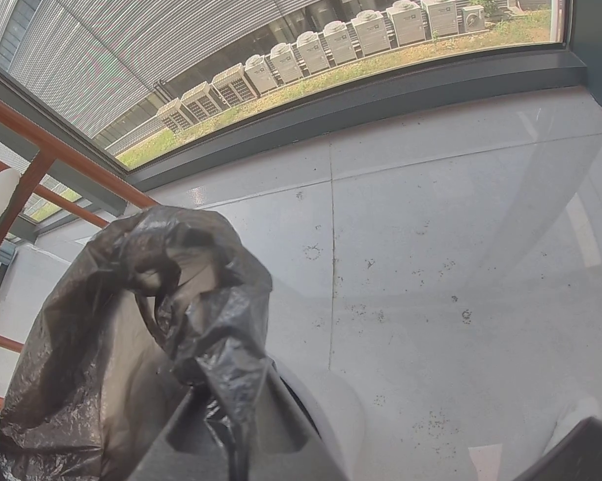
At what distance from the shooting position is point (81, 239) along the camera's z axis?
2.845ft

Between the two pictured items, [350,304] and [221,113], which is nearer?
[350,304]

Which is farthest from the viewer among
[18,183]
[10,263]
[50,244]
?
[10,263]

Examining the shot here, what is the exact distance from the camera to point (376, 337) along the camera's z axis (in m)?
0.368

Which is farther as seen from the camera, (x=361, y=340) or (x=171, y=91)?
(x=171, y=91)

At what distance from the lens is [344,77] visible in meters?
0.537

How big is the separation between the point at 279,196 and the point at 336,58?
0.341 m

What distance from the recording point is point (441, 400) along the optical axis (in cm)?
30.2

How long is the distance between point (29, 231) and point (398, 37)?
240.0 centimetres

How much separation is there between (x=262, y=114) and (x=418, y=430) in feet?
2.331

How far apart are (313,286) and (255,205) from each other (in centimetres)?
23.3

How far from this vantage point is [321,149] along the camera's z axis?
560 mm

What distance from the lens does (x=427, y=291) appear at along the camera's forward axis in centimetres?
37.0

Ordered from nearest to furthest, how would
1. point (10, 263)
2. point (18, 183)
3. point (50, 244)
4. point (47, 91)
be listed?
point (18, 183) → point (47, 91) → point (50, 244) → point (10, 263)

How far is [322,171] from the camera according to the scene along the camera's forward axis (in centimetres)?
53.2

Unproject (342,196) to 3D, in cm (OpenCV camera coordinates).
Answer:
(8.0, -8.2, 48.9)

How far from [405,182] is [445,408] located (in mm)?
359

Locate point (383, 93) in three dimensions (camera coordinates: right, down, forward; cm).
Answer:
(18.9, -30.7, 50.1)

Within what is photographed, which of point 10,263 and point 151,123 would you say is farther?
point 10,263

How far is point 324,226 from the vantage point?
0.475 meters

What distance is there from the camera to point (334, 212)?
482 millimetres

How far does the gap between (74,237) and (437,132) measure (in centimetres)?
142.9

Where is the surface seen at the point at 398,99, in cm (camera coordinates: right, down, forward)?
(21.9, -29.0, 49.3)
